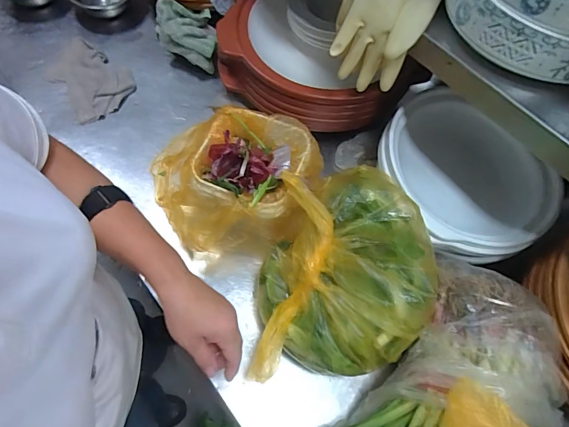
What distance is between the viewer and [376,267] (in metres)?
0.548

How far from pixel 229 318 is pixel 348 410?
324mm

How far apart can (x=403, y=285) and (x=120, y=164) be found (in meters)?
0.581

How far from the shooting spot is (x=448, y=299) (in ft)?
1.941

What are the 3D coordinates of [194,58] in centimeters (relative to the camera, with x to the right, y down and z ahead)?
(-21.1, -35.8, 87.0)

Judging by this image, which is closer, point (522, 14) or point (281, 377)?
point (522, 14)

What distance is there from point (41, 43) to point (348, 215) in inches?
34.00

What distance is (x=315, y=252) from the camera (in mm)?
548

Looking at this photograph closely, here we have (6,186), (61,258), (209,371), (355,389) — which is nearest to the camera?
(6,186)

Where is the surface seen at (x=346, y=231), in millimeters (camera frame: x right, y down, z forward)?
(88, 26, 563)

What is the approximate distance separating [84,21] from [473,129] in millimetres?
968

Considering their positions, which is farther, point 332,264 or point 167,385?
point 167,385

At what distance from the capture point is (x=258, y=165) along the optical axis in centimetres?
62.2

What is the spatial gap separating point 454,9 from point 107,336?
606mm

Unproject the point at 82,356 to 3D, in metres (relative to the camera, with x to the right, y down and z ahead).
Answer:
(-0.145, 0.103, 0.263)

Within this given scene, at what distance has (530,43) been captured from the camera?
48.4cm

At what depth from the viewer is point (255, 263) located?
70.7 cm

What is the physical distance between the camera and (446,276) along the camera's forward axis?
2.006 ft

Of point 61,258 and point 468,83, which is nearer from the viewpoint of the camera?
point 61,258

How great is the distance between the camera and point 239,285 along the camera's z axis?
689 millimetres

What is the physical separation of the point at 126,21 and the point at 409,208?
2.918ft

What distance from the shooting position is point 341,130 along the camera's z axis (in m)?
0.802

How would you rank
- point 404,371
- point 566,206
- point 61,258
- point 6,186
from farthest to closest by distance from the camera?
point 566,206 → point 404,371 → point 61,258 → point 6,186
